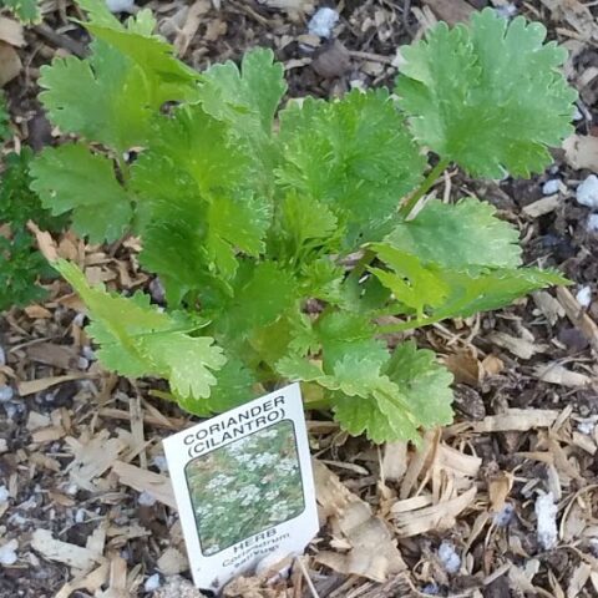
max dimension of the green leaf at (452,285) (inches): 2.6
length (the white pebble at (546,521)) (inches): 0.8
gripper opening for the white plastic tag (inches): 2.1
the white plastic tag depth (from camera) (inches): 25.4
